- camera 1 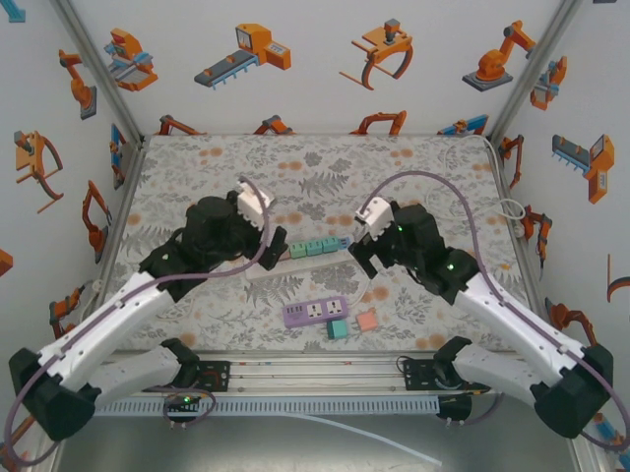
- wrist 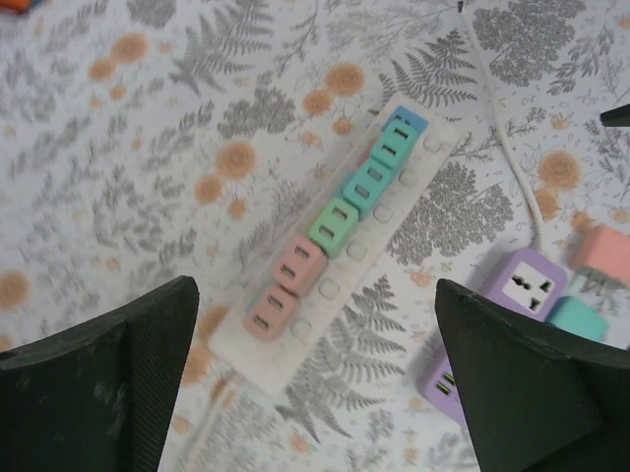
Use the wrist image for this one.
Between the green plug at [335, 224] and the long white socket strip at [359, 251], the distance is 0.052 m.
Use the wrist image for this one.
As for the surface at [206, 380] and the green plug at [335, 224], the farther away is the surface at [206, 380].
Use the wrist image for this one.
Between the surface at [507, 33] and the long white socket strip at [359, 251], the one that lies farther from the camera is the surface at [507, 33].
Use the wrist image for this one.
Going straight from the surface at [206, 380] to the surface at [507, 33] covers 0.479 m.
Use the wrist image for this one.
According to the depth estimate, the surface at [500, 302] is 0.326 m from the camera.
